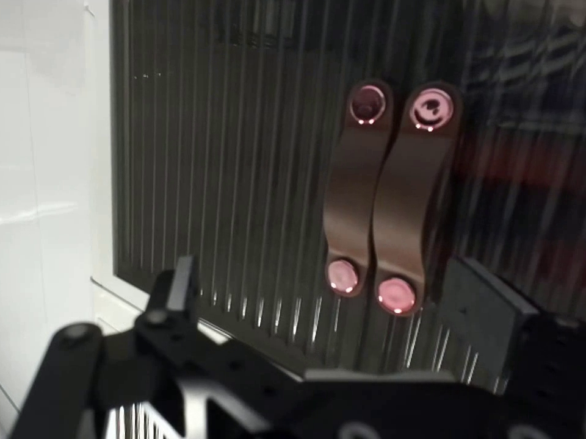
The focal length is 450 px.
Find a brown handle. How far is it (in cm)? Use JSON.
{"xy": [420, 154], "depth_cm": 17.0}
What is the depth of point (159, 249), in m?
0.303
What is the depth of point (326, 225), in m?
0.198
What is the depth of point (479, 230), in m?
0.180
